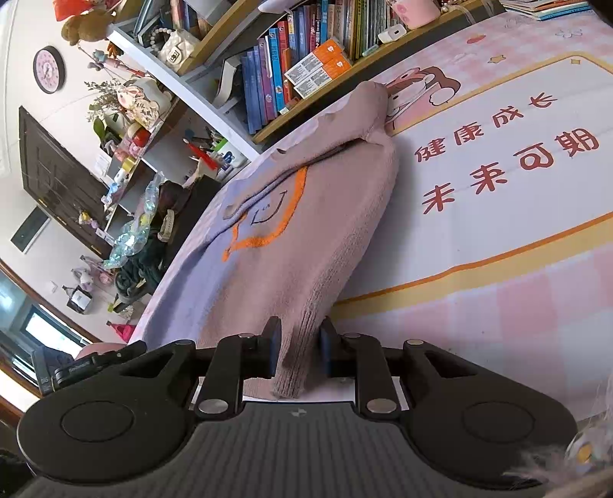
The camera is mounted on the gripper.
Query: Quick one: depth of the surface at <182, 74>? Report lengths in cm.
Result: It's about 60.1 centimetres away.
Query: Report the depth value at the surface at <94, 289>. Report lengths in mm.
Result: Estimated at 2217 millimetres.
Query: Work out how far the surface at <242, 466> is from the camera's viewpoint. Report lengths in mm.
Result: I'd say 40 millimetres.
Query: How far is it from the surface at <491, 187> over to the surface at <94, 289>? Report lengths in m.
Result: Close to 2.926 metres.
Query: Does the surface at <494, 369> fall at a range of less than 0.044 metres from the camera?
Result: no
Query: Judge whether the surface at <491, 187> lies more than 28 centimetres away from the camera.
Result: no
